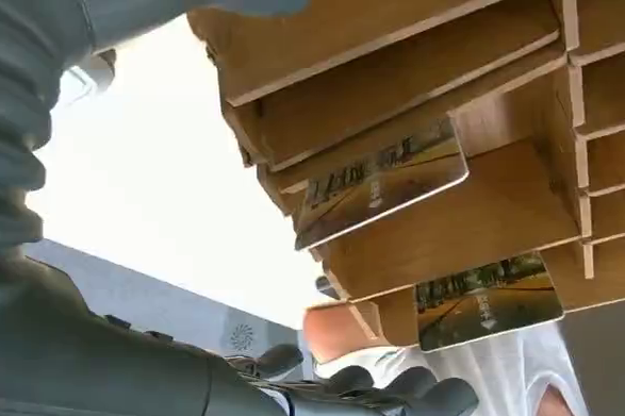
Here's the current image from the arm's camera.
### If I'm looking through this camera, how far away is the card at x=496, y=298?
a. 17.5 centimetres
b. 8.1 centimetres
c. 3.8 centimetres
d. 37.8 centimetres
a

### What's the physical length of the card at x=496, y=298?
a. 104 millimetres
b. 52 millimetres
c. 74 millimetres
b

